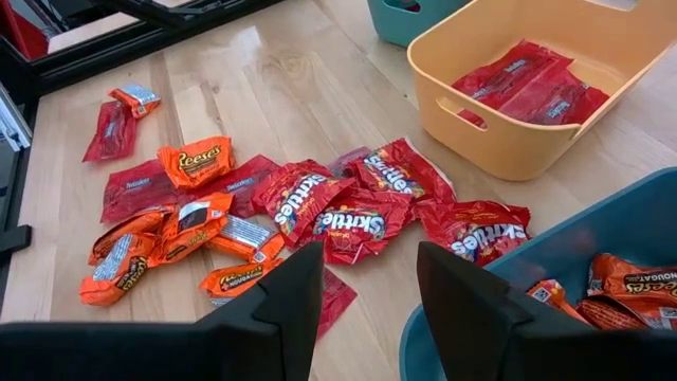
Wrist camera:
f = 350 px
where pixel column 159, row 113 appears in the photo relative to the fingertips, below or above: above
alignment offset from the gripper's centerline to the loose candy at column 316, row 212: left by 29 mm, down by 55 mm
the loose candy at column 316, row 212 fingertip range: 167 mm
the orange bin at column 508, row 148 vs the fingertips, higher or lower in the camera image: higher
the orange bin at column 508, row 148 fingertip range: 181 mm
